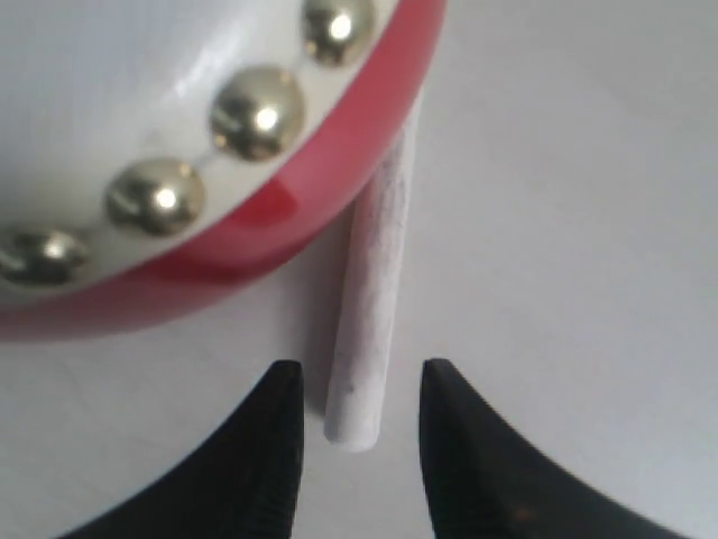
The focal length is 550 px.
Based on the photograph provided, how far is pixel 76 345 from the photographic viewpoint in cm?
14.9

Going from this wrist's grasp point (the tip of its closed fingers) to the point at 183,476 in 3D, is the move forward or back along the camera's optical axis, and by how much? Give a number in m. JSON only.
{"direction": "back", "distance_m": 0.046}

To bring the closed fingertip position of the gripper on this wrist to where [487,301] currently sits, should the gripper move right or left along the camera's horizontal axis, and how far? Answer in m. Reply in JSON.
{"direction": "right", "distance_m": 0.035}

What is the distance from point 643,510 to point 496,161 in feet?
0.361

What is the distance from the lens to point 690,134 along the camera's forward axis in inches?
6.28

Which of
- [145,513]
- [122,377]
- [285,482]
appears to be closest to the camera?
[145,513]

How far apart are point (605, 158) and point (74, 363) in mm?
157

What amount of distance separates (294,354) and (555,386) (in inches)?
2.96

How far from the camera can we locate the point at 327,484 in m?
0.155

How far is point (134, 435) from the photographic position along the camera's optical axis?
15.1 centimetres

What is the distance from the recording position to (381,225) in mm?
151

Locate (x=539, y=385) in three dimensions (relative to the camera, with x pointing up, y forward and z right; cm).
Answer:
(-3.9, 15.9, 5.2)

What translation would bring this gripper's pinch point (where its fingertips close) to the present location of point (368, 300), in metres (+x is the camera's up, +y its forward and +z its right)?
(0.019, 0.033, 0.002)

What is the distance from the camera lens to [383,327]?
155 millimetres

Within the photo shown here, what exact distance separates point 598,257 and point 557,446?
0.181ft

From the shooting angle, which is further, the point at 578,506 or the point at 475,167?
the point at 475,167

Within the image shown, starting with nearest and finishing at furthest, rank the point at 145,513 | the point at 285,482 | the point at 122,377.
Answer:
the point at 145,513, the point at 285,482, the point at 122,377

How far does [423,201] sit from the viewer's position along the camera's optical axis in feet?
0.507

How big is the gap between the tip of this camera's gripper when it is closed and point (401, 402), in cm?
3.9

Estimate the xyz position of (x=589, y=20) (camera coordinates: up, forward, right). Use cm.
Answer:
(6.4, 15.7, 6.5)

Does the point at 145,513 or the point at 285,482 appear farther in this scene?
the point at 285,482

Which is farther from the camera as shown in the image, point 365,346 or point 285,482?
point 365,346

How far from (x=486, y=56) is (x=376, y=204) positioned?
5.2cm

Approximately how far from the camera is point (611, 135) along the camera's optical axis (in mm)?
158

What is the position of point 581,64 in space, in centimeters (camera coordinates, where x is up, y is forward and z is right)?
(5.1, 15.7, 6.3)

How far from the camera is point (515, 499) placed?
2.70 inches

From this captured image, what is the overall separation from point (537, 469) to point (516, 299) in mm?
86
